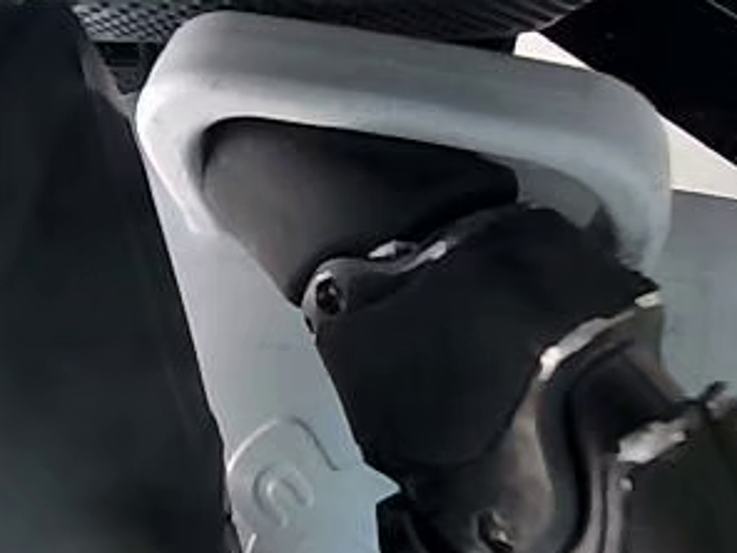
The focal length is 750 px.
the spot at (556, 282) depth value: 7.3 cm
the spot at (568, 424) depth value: 6.8 cm
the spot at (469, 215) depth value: 8.0 cm
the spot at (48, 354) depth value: 5.5 cm
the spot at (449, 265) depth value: 7.4 cm
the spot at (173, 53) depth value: 8.0 cm
